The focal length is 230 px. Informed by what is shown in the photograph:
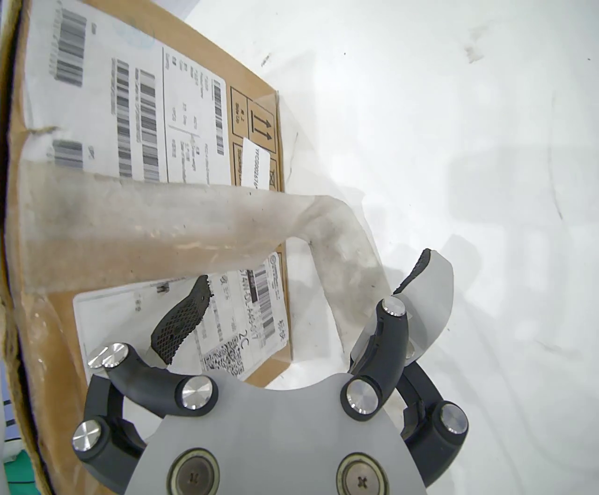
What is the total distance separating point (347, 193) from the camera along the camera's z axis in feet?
2.548

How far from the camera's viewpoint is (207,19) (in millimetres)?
1269

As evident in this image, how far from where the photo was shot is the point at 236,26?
1.136 m

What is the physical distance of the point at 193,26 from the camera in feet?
4.383
